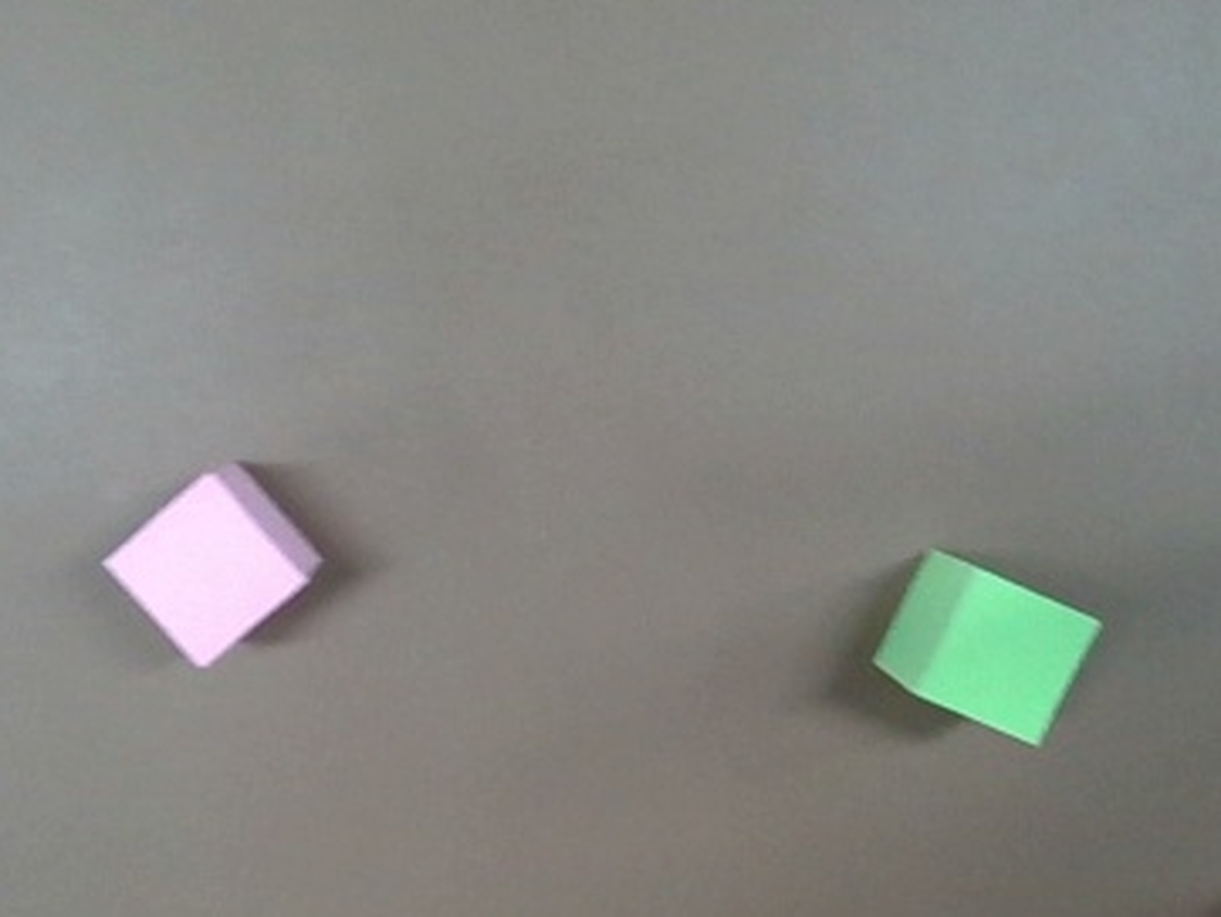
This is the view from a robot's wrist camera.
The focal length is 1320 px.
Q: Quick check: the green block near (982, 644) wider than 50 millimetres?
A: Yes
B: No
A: A
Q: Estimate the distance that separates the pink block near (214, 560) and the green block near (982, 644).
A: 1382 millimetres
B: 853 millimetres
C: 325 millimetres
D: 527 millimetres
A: C
